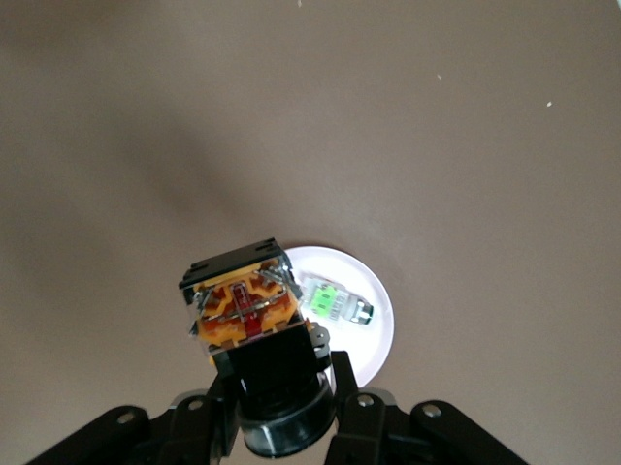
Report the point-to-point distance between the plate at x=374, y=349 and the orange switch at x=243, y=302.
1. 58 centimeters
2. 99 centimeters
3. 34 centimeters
3.
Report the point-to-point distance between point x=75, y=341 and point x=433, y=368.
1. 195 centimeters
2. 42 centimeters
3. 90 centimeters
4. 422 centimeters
2.
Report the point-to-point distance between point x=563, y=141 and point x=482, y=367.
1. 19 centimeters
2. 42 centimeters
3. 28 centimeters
3.
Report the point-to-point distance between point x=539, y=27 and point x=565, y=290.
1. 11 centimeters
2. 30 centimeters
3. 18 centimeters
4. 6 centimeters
2.
